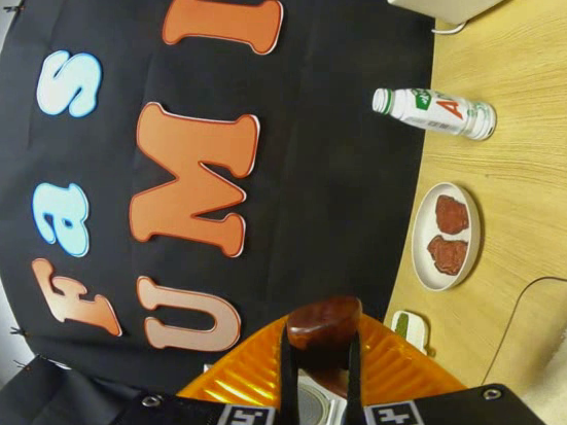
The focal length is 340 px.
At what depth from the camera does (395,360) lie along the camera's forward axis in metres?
0.097

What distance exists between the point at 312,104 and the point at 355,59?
16.2cm

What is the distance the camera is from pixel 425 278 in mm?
552

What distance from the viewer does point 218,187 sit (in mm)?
777

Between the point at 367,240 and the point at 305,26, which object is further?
the point at 367,240

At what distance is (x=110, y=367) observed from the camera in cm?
98.9

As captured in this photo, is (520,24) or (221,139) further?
(221,139)

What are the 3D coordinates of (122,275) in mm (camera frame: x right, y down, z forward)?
(-477, 224, 893)

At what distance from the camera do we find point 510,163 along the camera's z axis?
0.359m

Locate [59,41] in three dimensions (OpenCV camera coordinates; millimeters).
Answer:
(-692, -530, 687)

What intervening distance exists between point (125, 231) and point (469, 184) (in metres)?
0.840

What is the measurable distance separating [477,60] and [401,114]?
20.4 cm

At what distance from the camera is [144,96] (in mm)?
730

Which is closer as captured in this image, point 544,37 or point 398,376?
point 398,376

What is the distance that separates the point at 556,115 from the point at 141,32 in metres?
0.897

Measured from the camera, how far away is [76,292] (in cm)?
92.1

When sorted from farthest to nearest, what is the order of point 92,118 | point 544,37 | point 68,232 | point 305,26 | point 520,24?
1. point 68,232
2. point 92,118
3. point 305,26
4. point 520,24
5. point 544,37

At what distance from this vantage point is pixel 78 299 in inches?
36.52

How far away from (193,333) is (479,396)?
3.338ft

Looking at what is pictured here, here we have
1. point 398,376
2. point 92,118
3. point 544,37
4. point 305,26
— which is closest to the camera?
point 398,376

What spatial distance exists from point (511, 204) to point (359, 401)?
1.311 ft

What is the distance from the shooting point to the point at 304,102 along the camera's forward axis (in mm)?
712

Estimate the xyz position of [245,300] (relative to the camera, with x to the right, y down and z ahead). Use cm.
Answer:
(-10.7, 27.6, 87.7)
